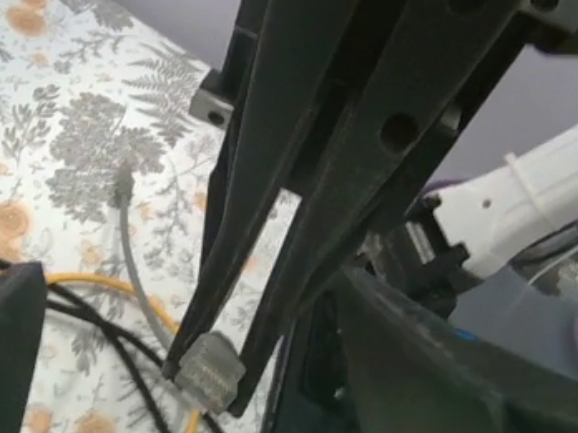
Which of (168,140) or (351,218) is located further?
(168,140)

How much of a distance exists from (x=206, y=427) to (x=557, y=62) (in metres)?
0.534

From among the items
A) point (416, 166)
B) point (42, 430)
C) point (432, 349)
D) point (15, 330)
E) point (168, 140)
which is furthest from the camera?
point (168, 140)

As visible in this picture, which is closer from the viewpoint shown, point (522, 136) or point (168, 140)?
point (168, 140)

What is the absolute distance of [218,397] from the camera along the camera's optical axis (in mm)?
158

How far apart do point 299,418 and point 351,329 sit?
1.327 ft

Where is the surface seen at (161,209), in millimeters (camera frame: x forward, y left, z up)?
(564, 112, 6)

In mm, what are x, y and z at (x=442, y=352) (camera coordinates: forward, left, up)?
(97, -21, -19)

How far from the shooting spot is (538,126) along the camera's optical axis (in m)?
0.782

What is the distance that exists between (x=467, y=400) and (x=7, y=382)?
0.271ft

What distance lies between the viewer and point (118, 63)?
2.120ft

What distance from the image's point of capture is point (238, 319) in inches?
21.45

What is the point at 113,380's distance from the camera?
0.444 meters

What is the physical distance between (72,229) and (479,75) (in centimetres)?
38.9

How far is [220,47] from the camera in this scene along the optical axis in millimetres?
757

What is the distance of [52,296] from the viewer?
451 millimetres

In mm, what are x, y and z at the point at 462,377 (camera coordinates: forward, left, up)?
(89, -22, -21)

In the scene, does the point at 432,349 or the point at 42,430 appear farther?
the point at 42,430

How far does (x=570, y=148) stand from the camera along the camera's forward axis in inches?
18.97

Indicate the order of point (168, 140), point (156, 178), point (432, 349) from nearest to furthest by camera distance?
point (432, 349), point (156, 178), point (168, 140)

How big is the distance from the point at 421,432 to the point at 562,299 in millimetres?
841

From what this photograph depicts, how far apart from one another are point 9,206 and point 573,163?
40.8 centimetres

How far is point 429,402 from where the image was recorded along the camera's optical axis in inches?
3.85
